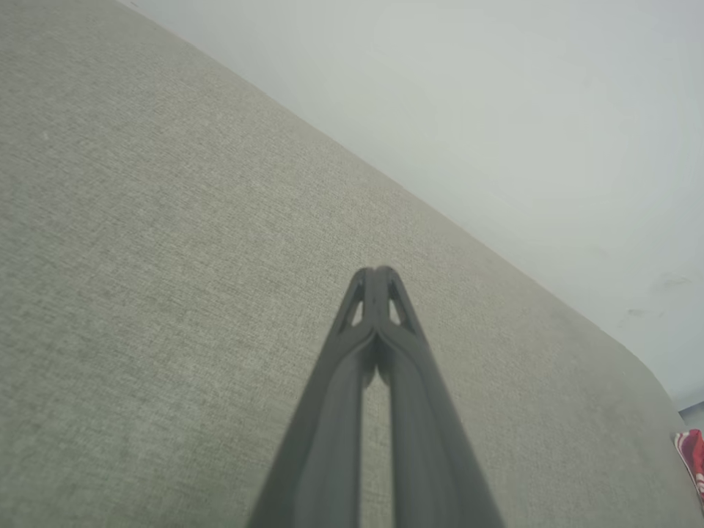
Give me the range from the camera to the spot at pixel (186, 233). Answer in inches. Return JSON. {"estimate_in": 8.9}
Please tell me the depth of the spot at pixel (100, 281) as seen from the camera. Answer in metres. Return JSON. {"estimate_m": 0.182}
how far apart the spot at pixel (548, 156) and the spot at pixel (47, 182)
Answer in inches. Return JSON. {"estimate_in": 25.4}
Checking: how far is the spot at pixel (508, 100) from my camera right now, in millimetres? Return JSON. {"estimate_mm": 541}
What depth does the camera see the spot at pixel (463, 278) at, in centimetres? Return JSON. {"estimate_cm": 38.0}
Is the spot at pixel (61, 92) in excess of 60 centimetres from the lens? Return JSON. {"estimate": false}
